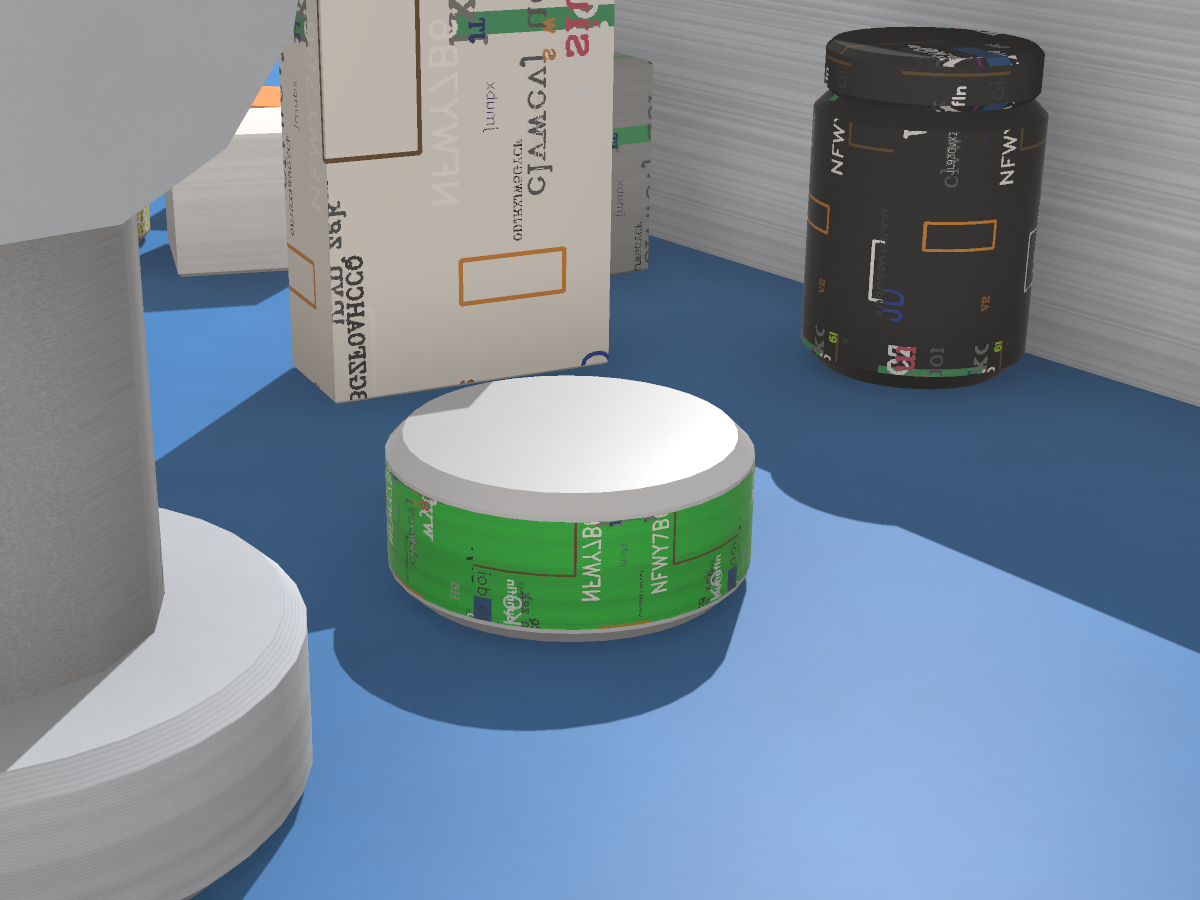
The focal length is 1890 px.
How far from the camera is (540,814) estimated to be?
346mm

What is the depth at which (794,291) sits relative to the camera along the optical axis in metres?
0.668

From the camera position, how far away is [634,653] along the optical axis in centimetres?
40.6

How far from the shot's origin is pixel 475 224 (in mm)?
552

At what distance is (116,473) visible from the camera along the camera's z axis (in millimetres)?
317

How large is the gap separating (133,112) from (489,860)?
14.2 centimetres

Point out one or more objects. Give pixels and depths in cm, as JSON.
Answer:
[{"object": "jar", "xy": [924, 205], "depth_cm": 54.5}]

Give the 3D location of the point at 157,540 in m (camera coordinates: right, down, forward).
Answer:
(-0.080, 0.016, 0.342)

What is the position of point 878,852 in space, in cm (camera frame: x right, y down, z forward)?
(4.9, 7.1, 33.6)

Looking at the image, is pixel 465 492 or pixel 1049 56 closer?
pixel 465 492

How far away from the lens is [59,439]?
0.993ft

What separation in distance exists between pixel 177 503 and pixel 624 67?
259mm

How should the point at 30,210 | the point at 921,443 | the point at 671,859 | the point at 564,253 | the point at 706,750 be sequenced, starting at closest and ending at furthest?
the point at 30,210, the point at 671,859, the point at 706,750, the point at 921,443, the point at 564,253

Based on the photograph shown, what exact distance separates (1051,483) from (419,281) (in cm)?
18.8

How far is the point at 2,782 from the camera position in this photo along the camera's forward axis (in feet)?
0.948

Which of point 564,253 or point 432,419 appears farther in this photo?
point 564,253

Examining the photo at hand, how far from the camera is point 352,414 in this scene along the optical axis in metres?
0.543

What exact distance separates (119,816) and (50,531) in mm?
47
